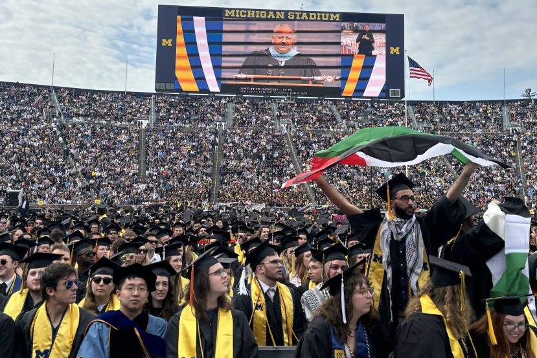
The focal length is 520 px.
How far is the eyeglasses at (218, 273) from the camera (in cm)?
420.3
